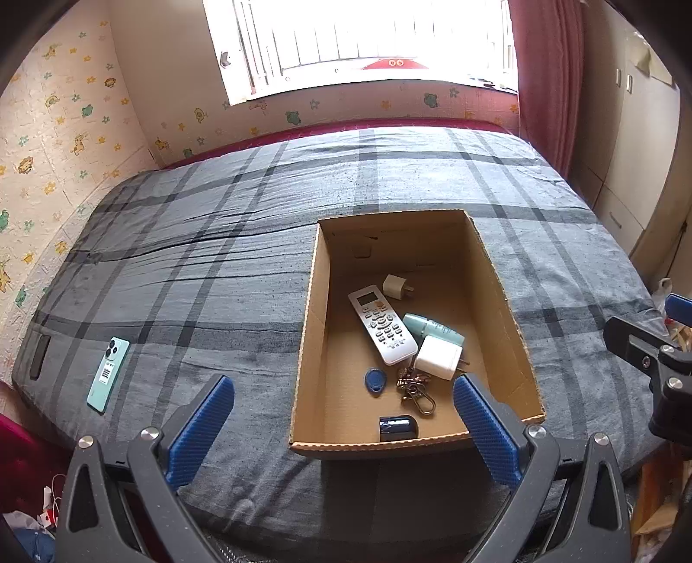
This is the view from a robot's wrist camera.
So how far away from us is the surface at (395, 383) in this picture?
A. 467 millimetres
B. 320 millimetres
B
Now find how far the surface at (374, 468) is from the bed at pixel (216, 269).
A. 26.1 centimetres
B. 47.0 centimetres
B
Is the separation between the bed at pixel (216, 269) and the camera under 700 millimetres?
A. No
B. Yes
B
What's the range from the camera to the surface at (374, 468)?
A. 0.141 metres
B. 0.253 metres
B
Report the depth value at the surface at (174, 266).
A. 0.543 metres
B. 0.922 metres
A
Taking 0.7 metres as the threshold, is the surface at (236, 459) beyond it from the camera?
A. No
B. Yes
A
